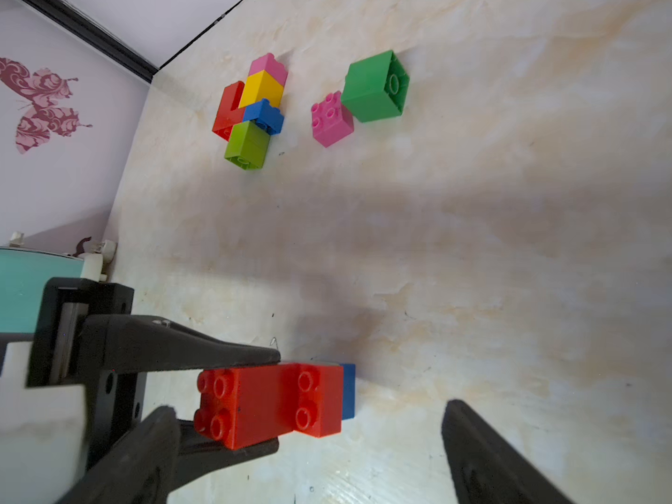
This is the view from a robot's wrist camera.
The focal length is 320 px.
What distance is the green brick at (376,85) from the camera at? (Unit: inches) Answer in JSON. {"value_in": 9.2}
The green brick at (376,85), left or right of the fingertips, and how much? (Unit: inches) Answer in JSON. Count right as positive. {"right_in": 1.9}
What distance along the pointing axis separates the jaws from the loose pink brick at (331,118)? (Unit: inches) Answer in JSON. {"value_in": 8.7}
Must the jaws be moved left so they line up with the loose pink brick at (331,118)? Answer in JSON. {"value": false}
